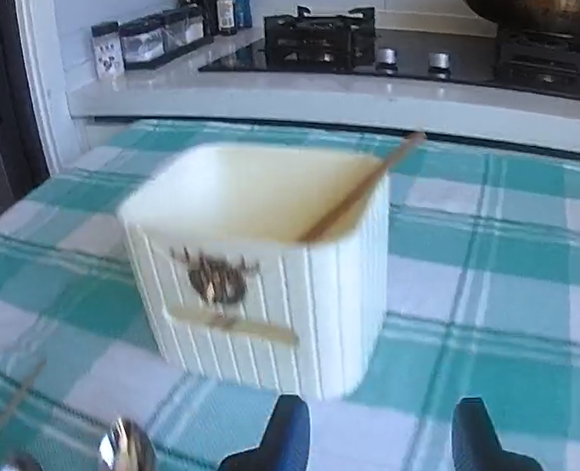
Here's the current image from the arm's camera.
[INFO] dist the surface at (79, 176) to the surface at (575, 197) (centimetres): 65.2
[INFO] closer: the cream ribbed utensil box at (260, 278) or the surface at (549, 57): cream ribbed utensil box at (260, 278)
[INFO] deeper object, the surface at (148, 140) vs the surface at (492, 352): surface at (148, 140)
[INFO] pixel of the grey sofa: Grey sofa not visible.
